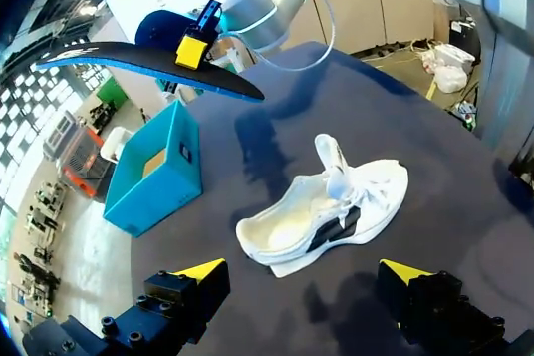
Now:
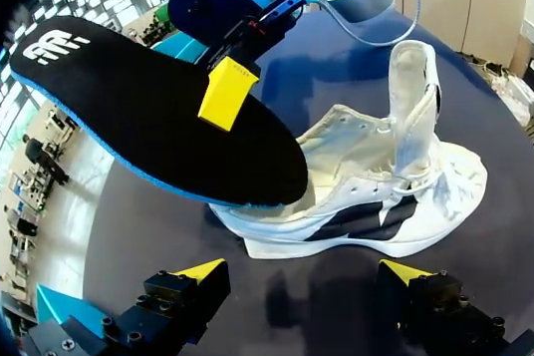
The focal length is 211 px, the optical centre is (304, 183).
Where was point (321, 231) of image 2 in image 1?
[313, 244]
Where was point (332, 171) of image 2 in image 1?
[306, 209]
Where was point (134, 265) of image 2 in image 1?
hidden
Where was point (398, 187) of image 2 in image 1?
[342, 207]
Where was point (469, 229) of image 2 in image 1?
[410, 207]
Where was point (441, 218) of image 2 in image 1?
[380, 211]
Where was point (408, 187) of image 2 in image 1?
[349, 203]
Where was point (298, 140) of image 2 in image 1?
[282, 200]
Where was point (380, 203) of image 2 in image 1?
[337, 218]
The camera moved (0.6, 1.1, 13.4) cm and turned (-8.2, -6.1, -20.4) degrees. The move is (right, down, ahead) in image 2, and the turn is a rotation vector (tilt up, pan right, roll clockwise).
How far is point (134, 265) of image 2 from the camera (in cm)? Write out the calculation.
Same point in image 1: hidden, so can't triangulate
Estimated depth ≈ 23.5 cm
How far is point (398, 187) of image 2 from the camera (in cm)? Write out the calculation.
Same point in image 1: (342, 207)
Lens distortion: too large to triangulate
Estimated depth ≈ 13.6 cm
